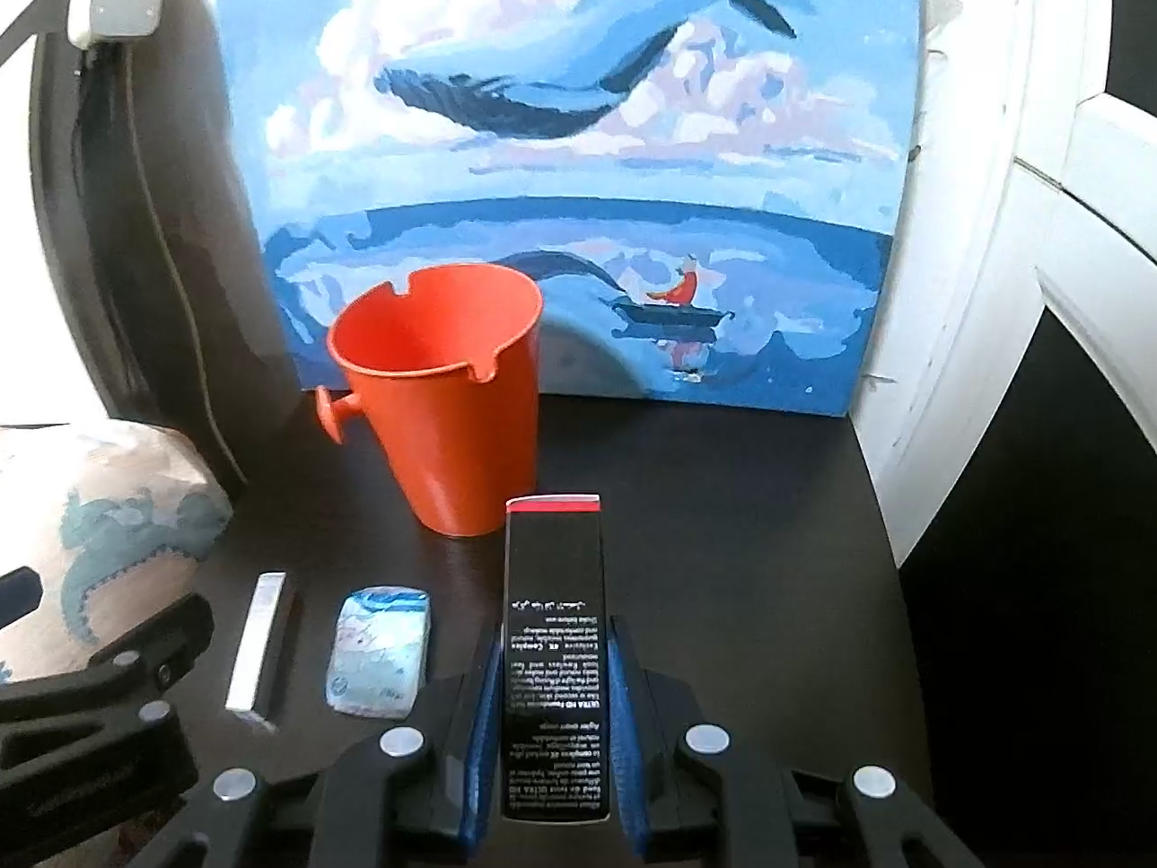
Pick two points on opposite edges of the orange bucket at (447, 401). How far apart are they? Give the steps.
True size ≈ 17.0 cm
Edge pixels: (422, 524), (432, 266)
Size in pixels = √((432 - 422)² + (524 - 266)²) = 258 px
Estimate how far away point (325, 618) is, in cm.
33.2
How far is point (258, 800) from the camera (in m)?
0.059
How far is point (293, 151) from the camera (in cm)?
32.2
